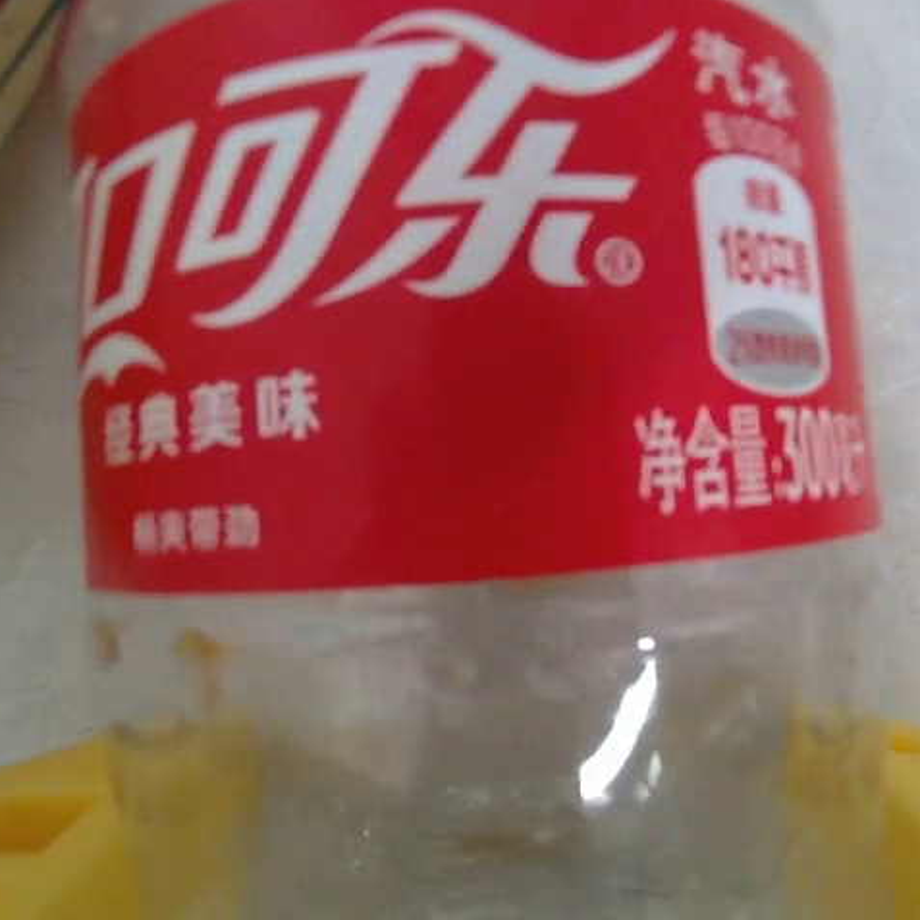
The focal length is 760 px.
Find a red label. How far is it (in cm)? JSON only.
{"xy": [467, 282], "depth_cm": 5.4}
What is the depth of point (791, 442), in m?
0.061
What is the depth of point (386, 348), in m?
0.054
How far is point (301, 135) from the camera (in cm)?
5.6
